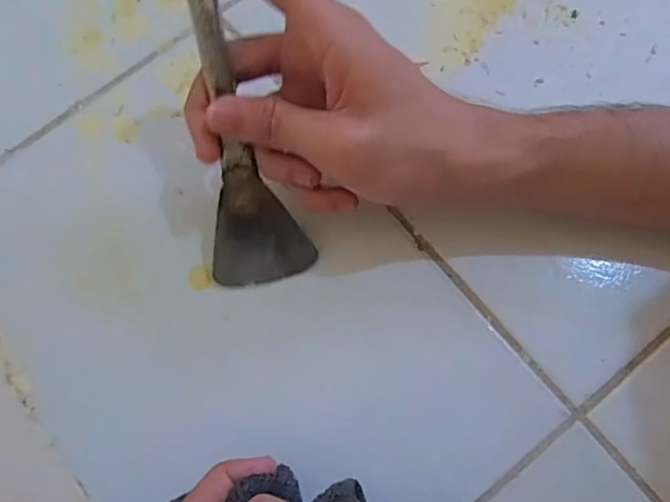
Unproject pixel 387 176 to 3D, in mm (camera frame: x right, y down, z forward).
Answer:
(22, -31, 247)

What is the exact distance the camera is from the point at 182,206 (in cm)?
31.7

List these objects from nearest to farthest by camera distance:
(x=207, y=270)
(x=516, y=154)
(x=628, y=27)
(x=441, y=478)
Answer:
(x=516, y=154)
(x=441, y=478)
(x=207, y=270)
(x=628, y=27)

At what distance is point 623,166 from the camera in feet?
0.817

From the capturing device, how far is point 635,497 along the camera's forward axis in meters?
0.258

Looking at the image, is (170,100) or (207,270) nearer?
(207,270)

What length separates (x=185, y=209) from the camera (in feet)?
1.038

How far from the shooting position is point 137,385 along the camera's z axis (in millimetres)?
293

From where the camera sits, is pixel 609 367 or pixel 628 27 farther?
pixel 628 27

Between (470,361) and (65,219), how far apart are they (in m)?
0.227

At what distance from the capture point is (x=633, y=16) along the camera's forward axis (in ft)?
1.102

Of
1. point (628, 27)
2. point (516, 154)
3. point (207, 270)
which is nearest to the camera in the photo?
point (516, 154)

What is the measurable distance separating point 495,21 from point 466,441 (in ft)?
0.773

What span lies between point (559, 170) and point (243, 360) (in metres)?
0.177

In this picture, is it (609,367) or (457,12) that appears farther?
(457,12)

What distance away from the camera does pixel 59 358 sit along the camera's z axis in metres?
0.296

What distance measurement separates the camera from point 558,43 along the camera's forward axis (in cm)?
33.4

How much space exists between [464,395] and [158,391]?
0.507ft

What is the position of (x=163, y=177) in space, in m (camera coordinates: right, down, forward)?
(-0.093, -0.039, 0.322)

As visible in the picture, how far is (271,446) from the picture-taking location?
28.5 cm

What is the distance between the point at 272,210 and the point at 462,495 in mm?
164

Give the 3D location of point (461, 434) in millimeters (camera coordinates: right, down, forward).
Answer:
(63, 92, 284)

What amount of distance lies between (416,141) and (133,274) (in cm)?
16.7
